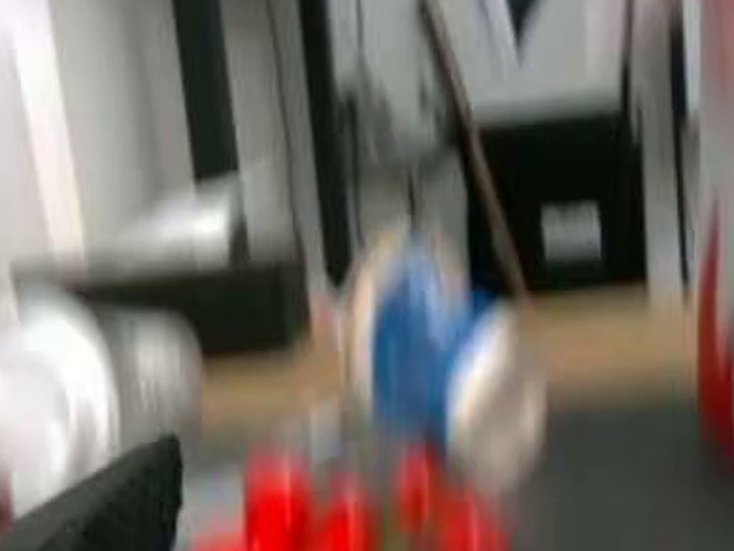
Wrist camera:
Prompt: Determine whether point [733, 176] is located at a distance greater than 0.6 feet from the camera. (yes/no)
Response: Yes

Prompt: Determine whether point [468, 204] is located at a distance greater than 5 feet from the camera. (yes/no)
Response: Yes

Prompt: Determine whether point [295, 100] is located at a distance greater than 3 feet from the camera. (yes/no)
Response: Yes

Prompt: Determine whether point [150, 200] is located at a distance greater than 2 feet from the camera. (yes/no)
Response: Yes

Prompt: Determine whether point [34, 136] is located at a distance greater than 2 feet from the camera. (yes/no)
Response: Yes

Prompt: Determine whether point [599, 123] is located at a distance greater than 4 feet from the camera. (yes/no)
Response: Yes

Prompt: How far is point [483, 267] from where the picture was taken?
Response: 9.3 feet

